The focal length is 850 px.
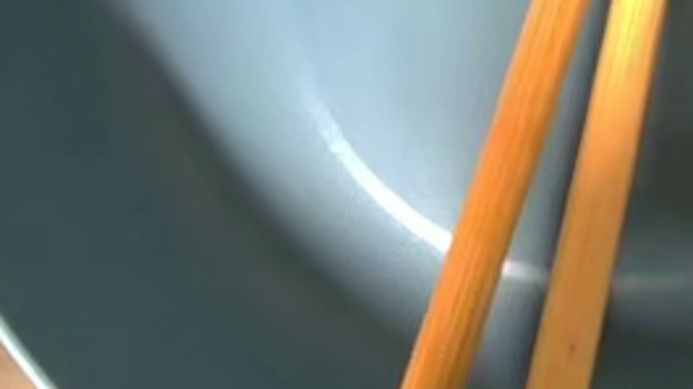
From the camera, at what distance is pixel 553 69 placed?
4.29 inches

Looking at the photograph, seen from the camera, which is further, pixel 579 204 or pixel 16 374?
pixel 16 374

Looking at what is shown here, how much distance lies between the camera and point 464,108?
14.8 centimetres

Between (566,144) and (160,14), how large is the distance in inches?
2.87

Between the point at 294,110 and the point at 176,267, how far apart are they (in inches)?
1.43

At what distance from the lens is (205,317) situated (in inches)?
5.25

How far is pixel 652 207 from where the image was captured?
0.140 m

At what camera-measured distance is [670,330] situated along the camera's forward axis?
0.449ft

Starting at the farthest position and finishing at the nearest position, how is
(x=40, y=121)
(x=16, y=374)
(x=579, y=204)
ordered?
(x=16, y=374) → (x=40, y=121) → (x=579, y=204)

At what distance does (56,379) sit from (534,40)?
7.6cm

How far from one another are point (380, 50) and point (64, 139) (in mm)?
54

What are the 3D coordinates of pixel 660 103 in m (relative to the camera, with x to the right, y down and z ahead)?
(0.054, -0.016, 0.140)

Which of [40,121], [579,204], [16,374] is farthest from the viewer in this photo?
[16,374]

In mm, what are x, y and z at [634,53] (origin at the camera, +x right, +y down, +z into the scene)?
(38, -19, 110)

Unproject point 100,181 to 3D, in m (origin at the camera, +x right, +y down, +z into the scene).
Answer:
(-0.037, -0.002, 0.137)

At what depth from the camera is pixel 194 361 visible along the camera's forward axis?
126 mm

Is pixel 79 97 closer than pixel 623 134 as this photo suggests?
No

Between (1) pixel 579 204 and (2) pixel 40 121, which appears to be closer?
(1) pixel 579 204

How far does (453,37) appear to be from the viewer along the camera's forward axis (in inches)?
5.84

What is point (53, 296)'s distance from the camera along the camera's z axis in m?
0.122

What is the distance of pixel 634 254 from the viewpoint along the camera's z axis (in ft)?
0.459

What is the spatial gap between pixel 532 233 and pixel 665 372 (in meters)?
0.032

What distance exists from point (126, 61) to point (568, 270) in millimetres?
85
